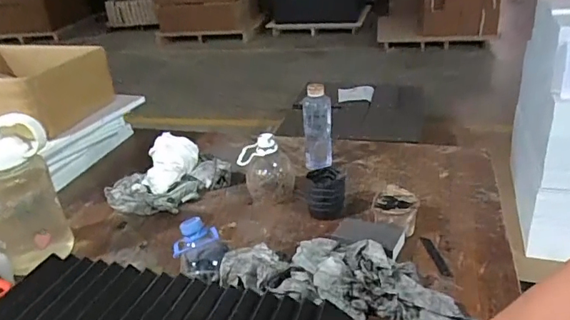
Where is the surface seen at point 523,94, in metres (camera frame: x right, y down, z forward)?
(0.746, -0.204, 1.508)

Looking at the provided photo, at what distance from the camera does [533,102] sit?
1.516 m

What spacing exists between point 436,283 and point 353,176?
12.62 inches

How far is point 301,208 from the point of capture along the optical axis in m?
0.865

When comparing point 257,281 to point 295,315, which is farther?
point 257,281

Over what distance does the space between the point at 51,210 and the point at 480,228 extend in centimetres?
69.2

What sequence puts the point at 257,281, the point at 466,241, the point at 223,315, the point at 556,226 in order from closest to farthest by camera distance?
the point at 223,315
the point at 257,281
the point at 466,241
the point at 556,226

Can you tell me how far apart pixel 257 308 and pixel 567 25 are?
122.7 cm

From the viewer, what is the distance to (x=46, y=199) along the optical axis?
0.770 metres

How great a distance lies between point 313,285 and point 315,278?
1.0 cm

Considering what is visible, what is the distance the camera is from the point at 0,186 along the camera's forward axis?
70.6 centimetres

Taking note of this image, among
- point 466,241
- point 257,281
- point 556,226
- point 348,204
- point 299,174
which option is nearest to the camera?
point 257,281

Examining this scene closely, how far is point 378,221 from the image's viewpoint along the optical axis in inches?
30.04

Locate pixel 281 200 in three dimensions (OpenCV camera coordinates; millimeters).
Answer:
(-7, 75, 902)

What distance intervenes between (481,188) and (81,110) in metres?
0.863

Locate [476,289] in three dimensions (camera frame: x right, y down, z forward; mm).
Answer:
(265, 180, 669)

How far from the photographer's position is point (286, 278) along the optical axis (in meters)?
0.668

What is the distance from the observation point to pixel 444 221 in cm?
80.6

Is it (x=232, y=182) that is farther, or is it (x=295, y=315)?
(x=232, y=182)

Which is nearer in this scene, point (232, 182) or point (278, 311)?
point (278, 311)

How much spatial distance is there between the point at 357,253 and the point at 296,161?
38.7cm

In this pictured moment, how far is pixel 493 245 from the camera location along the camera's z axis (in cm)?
73.1

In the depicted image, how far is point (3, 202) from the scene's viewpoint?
2.343 ft
